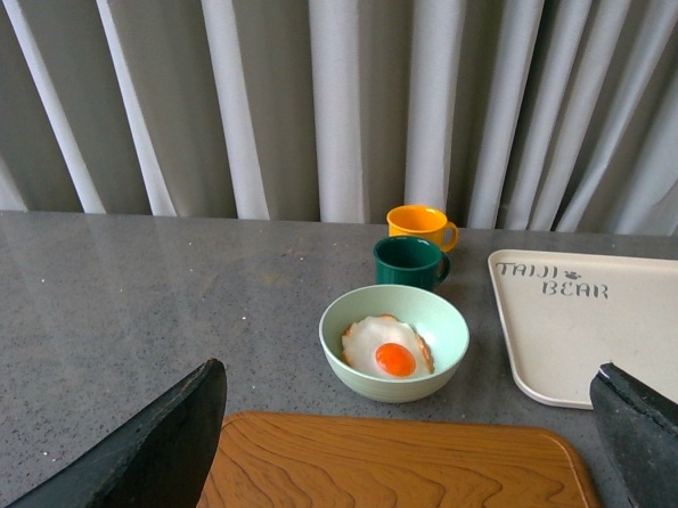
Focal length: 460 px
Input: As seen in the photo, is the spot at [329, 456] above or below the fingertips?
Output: below
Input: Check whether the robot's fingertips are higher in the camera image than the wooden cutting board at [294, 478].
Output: yes
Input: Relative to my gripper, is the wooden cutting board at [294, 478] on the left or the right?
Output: left
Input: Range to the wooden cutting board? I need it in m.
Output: 0.315
